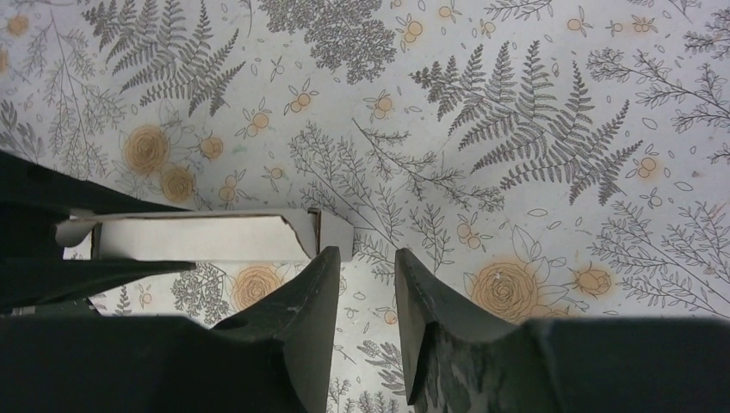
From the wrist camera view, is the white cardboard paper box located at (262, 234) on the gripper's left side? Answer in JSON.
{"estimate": true}
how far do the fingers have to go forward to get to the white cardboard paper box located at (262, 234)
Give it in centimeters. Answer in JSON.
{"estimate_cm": 2.9}
